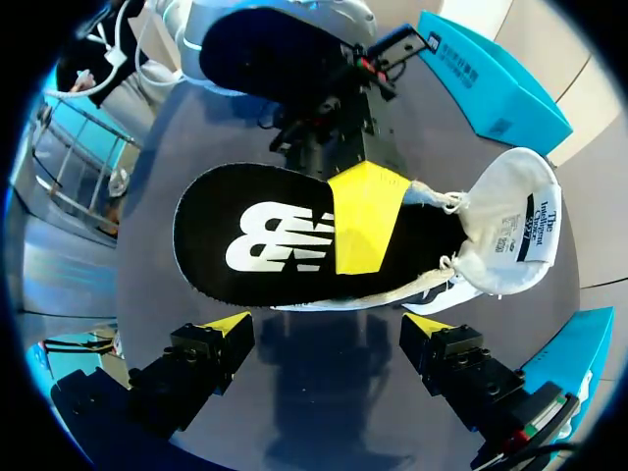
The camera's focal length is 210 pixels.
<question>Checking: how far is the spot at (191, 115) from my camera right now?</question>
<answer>27cm</answer>
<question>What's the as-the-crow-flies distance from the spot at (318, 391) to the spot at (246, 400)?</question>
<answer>9cm</answer>
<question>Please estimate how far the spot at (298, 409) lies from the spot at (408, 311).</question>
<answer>17cm</answer>
